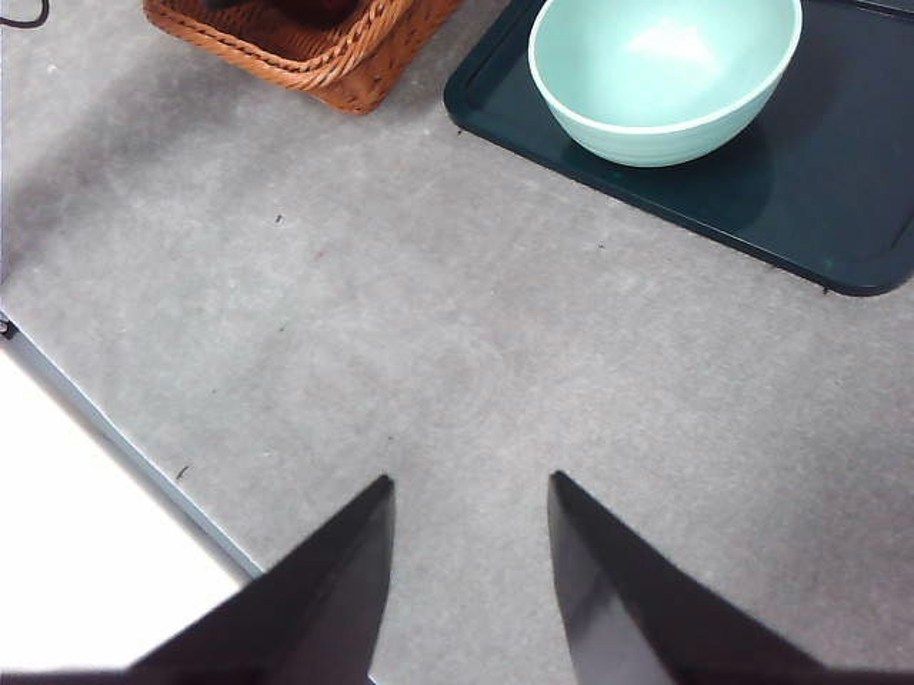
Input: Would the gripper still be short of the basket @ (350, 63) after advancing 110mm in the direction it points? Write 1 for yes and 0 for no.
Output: 1
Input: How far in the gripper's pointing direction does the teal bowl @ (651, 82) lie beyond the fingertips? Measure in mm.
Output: approximately 271mm
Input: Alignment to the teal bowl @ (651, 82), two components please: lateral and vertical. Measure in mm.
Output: 98mm right / 76mm up
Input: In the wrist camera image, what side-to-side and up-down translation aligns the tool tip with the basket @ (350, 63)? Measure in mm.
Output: 63mm left / 85mm up
